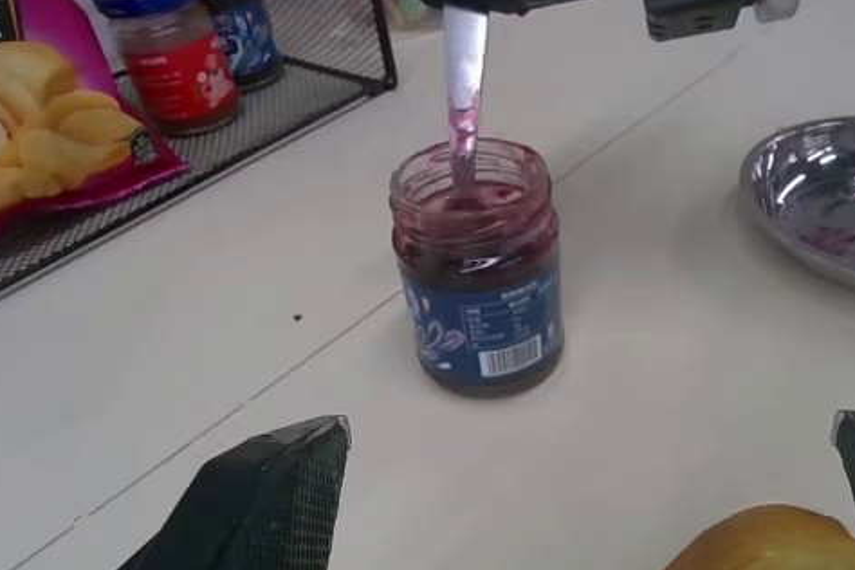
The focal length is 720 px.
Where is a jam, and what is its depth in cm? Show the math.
Location: (477, 253)
Opposite edges: (400, 271), (557, 263)
Size in the image = sqrt((557 - 400)**2 + (271 - 263)**2) = 157 px
True size ~ 5.4 cm
Depth = focal length * true size / size in the image = 720 * 5.4 / 157 = 24.8 cm
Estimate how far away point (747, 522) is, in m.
0.208
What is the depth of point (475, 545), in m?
0.232
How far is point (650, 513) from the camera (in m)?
0.236
